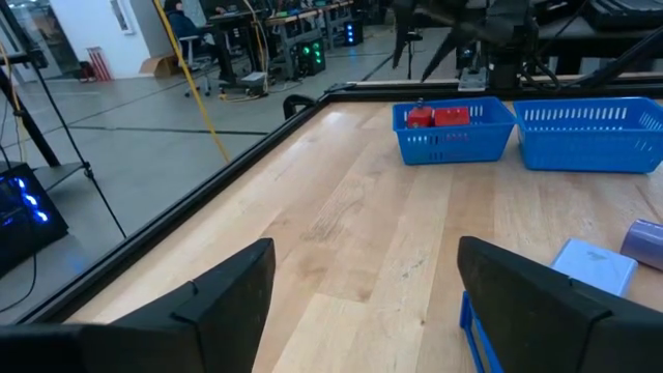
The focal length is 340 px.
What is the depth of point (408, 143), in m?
0.435
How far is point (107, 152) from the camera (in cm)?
314.1
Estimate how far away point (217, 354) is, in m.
0.067
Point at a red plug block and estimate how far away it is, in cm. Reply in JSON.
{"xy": [450, 115], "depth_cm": 46.5}
